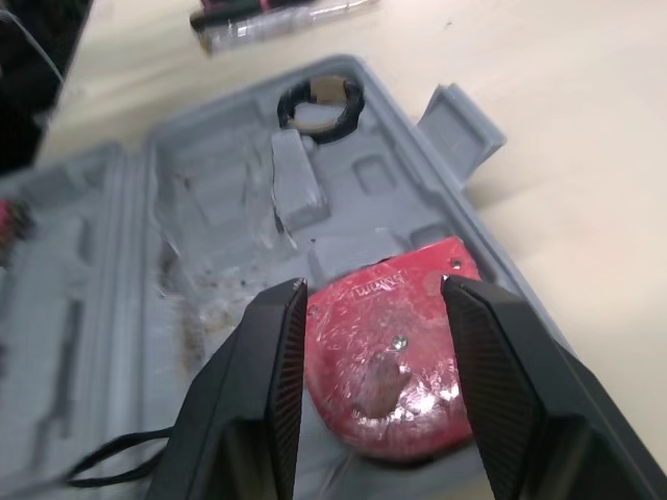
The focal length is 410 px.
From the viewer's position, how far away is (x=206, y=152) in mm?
229

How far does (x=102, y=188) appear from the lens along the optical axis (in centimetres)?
22.7

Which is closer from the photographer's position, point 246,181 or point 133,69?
point 246,181

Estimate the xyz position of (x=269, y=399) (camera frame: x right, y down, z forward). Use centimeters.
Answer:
(-1.0, 2.2, 6.1)

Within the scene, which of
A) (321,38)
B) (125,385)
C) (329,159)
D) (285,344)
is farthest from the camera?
(321,38)

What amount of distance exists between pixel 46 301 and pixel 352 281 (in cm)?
14.4

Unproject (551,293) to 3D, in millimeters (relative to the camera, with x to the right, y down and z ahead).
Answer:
(76, 15, 143)

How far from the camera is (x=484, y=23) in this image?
0.260 m

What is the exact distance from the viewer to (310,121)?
0.217 meters

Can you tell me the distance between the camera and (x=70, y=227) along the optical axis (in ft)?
0.713

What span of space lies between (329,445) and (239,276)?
0.247 ft

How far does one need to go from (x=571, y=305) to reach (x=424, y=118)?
0.295 feet

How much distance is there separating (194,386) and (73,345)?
12.3cm

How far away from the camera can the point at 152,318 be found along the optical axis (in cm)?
15.1

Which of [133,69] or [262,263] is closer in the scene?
[262,263]

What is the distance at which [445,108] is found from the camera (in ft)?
0.514

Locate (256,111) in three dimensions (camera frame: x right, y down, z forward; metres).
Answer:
(-0.044, -0.077, 0.229)

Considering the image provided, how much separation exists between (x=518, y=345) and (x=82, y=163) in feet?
0.778

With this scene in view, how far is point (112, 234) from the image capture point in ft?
0.598

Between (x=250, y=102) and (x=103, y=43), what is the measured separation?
0.909 ft

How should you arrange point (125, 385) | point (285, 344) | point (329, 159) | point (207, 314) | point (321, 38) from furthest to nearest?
1. point (321, 38)
2. point (329, 159)
3. point (207, 314)
4. point (125, 385)
5. point (285, 344)

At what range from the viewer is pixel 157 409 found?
0.425ft

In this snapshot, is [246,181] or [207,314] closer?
[207,314]
